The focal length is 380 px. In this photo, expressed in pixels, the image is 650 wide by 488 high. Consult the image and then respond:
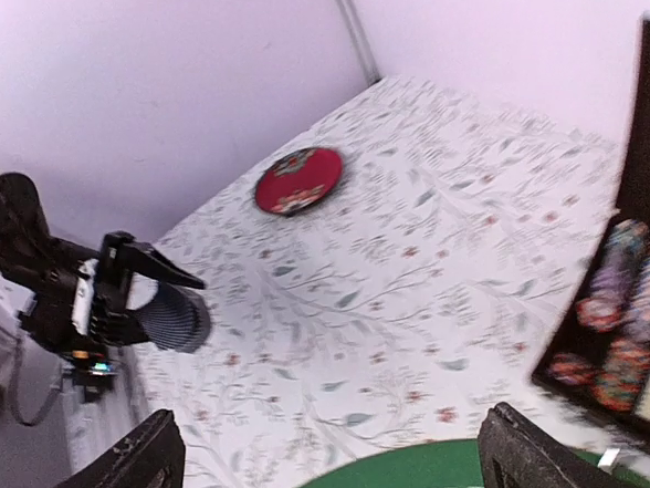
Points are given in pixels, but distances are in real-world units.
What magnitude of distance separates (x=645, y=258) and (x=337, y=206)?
0.40m

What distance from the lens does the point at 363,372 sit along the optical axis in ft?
1.19

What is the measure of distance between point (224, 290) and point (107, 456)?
0.46 m

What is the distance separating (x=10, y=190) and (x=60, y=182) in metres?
0.44

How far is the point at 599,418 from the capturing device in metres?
0.22

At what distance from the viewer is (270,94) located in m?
0.72

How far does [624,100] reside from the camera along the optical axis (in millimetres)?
356

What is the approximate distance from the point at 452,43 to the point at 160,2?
20.17 inches

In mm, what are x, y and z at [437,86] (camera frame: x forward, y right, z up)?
(664, 217, 303)

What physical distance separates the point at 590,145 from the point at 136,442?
0.58 metres

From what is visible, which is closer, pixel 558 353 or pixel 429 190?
pixel 558 353

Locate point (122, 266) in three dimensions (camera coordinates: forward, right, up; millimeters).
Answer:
(291, -174, -19)

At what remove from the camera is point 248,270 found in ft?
1.72

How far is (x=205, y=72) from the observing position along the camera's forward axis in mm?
631

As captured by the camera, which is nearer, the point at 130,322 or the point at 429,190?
the point at 130,322

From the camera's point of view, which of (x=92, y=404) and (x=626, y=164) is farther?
(x=92, y=404)

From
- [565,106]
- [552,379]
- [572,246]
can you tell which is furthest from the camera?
[565,106]

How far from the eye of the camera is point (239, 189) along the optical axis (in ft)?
2.22

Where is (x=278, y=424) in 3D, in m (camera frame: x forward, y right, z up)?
(0.354, -0.048, -0.184)

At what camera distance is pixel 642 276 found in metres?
0.26

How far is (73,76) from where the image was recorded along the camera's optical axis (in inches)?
19.86

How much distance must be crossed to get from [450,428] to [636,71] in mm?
456

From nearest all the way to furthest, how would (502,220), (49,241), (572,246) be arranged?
(49,241) < (572,246) < (502,220)
